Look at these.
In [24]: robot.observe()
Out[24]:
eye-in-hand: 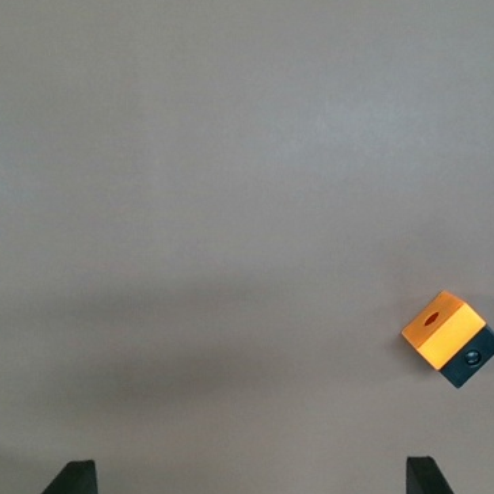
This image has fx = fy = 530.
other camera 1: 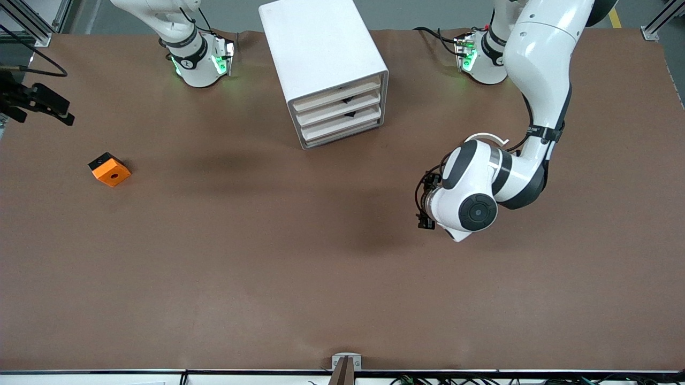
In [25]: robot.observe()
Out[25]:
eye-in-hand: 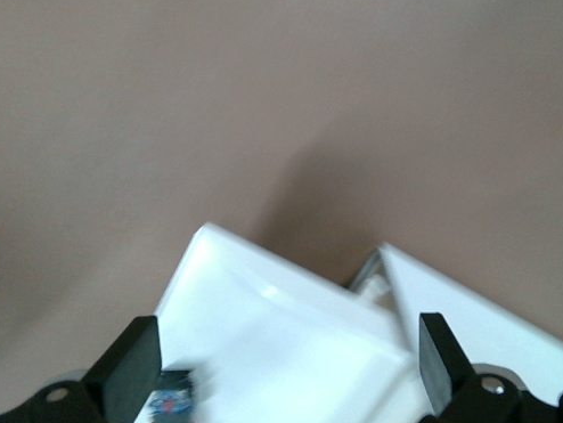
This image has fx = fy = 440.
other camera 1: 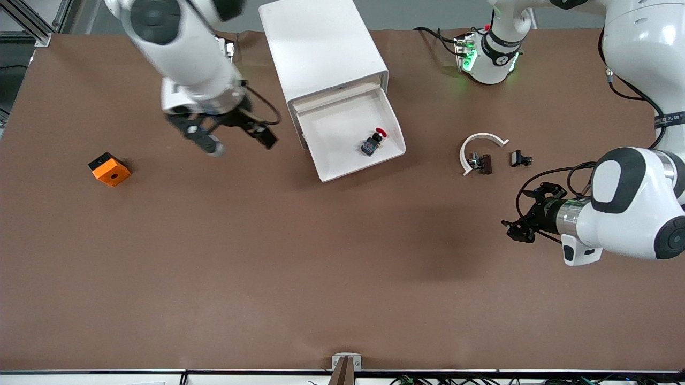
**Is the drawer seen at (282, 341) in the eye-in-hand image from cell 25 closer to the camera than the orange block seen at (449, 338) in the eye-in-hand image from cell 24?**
Yes.

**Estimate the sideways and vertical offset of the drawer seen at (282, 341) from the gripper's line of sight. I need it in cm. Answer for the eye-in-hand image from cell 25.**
2.0 centimeters left / 13.1 centimeters down.

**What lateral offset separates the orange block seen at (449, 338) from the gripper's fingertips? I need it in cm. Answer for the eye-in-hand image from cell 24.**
18.5 centimeters right.

